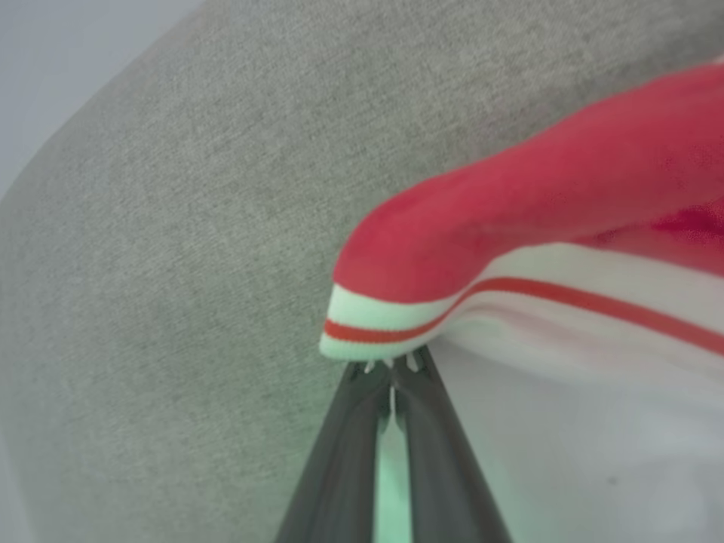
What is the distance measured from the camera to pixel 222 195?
14.5 cm

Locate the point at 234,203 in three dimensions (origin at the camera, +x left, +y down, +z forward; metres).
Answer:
(0.048, -0.026, 0.145)

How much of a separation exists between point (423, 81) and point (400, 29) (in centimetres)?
2.1

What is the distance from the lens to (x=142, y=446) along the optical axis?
168mm

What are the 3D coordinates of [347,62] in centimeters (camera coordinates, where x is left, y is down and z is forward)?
(0.5, -7.3, 12.8)

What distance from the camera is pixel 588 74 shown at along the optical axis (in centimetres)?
9.7

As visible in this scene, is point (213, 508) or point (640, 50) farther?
point (213, 508)

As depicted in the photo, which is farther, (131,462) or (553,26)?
(131,462)

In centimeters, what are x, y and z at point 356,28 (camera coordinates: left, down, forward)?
(0.2, -8.5, 12.7)

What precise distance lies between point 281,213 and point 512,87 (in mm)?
88

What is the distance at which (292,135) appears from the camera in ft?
0.450

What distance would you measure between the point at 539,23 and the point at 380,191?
69 mm

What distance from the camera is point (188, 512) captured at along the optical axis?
0.532 ft

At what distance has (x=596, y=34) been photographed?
0.096 meters

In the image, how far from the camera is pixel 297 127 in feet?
0.447

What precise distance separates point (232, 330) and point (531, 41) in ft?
0.467

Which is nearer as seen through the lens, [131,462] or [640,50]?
[640,50]

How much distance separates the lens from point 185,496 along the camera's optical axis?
162 mm

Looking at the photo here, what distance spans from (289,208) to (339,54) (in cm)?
5.7

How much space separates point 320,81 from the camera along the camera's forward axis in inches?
5.19
